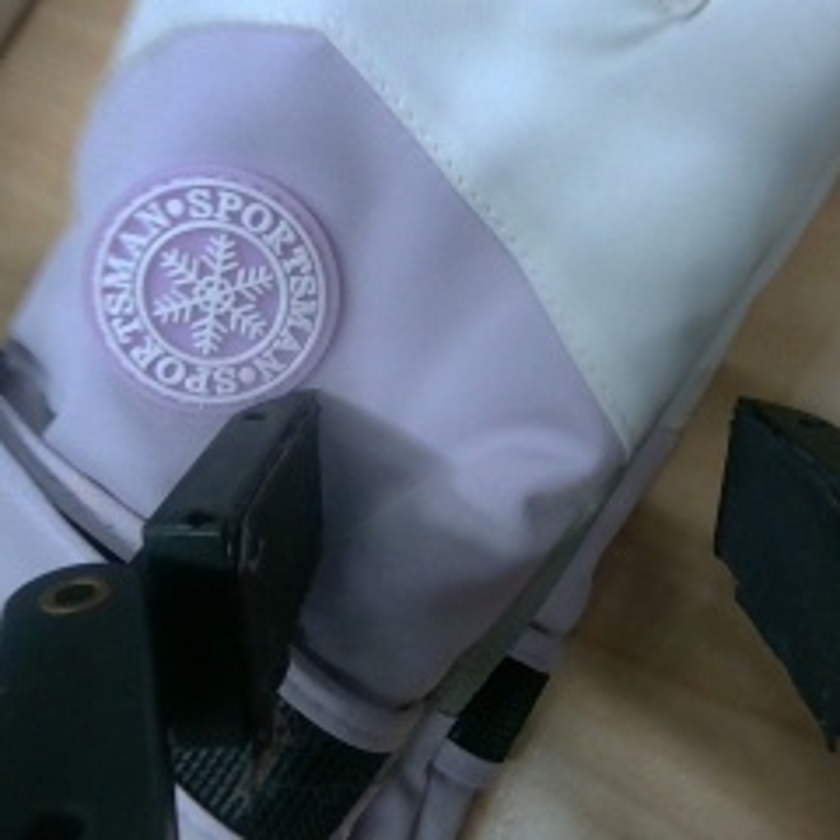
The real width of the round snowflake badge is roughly 3.2 centimeters.
